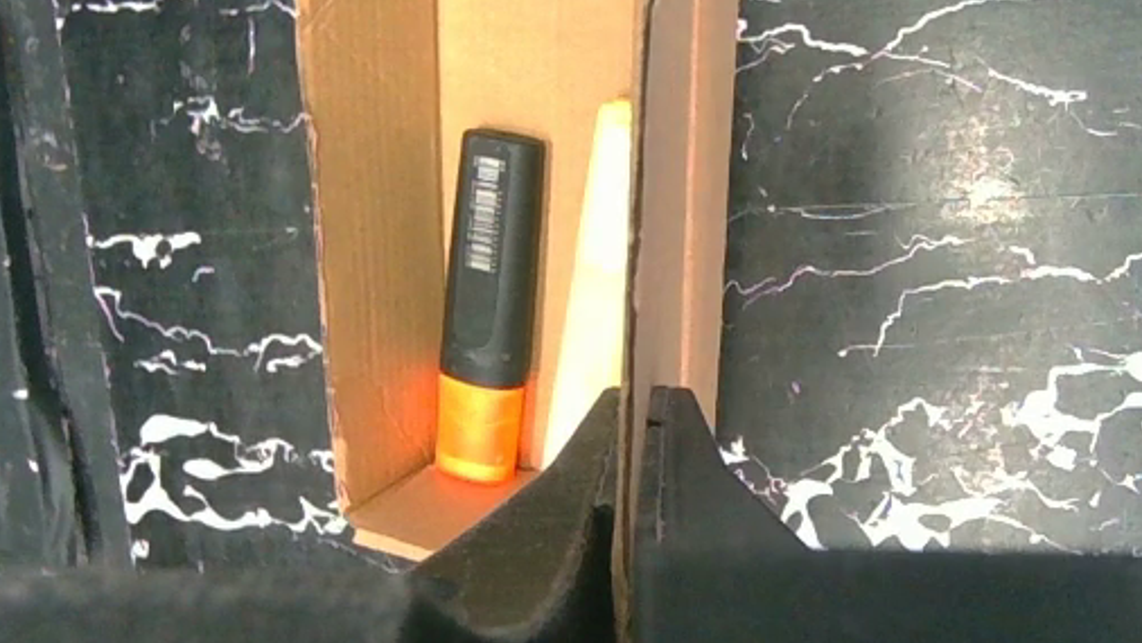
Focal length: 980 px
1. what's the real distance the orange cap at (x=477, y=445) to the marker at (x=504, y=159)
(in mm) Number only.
84
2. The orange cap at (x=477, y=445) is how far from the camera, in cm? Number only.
28.5
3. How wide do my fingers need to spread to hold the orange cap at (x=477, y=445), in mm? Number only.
24
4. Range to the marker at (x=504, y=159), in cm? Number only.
26.8
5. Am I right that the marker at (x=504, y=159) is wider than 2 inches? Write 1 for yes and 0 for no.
0
